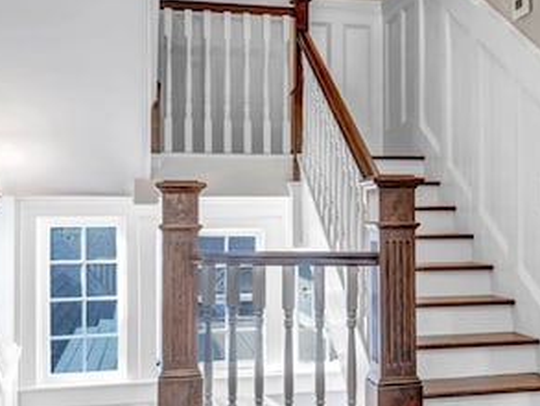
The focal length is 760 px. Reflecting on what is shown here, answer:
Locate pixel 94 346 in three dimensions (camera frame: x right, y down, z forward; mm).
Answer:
(-1084, 896, 4837)

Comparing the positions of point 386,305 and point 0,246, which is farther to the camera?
point 0,246

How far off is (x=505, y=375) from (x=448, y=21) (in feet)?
7.35

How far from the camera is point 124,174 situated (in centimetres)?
459

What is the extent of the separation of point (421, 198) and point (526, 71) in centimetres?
124

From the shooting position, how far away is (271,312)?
5.15 meters

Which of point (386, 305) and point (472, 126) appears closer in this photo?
point (386, 305)

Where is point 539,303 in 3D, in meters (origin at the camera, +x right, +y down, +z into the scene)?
(1.21, 0.45, 3.31)

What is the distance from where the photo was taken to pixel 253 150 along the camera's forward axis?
5.14 metres

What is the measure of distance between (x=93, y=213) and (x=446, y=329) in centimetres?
237

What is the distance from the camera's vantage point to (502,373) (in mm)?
3272

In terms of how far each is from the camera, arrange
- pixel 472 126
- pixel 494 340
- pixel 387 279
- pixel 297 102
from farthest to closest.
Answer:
pixel 297 102 > pixel 472 126 > pixel 494 340 > pixel 387 279

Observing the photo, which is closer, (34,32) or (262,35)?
(34,32)

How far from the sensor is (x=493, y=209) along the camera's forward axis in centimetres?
383

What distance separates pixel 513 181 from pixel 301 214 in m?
1.48

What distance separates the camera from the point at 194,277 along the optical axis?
2.81m

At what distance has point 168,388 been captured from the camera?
110 inches

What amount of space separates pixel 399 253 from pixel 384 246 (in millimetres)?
60

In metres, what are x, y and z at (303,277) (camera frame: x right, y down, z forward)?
(0.22, 0.48, 4.85)

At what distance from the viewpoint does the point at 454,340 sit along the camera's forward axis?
3.33 meters

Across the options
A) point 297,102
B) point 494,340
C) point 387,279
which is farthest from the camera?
point 297,102

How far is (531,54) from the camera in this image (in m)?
3.43

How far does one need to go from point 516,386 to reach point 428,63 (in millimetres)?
2456
